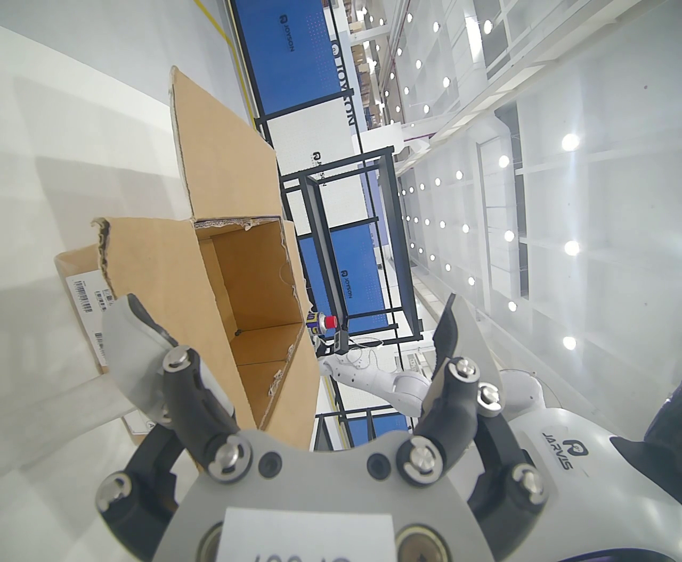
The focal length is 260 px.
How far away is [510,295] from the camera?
4.80 metres

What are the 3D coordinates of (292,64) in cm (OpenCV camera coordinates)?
(-36.2, -243.8, 270.2)

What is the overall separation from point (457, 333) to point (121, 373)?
11.9cm

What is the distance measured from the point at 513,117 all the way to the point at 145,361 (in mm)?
5803

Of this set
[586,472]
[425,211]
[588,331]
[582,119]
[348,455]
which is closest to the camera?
[348,455]

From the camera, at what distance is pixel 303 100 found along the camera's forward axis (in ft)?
9.19

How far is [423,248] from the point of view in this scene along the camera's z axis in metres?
6.69

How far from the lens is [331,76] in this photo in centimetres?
271.0

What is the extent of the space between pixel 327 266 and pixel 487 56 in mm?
5130

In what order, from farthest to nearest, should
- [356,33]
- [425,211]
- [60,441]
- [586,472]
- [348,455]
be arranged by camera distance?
[425,211], [356,33], [586,472], [60,441], [348,455]

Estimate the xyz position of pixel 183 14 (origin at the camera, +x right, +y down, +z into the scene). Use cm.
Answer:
(-109.1, -207.9, 175.5)

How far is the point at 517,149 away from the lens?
4.11m

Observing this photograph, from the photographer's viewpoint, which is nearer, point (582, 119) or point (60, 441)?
point (60, 441)

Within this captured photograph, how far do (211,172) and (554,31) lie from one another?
16.539 ft

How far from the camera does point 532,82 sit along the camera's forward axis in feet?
11.55

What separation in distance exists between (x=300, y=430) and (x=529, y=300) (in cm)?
557.7

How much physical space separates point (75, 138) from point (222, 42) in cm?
318.0

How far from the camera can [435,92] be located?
189.12 inches

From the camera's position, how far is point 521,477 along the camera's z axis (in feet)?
0.20

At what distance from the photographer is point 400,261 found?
111.8 cm

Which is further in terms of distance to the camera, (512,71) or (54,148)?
(512,71)

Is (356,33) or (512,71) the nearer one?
(512,71)

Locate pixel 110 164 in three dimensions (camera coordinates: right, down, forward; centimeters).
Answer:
(-28.1, -15.9, 31.5)
